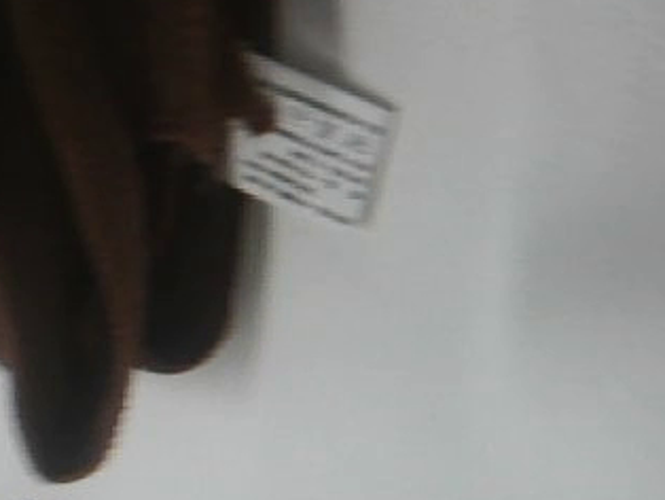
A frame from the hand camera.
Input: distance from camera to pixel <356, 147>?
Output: Pixel <356, 147> sits about 7.6in away.
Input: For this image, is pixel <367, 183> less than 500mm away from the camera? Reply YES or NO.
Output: YES
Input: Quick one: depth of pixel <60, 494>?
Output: 10.5in or so.
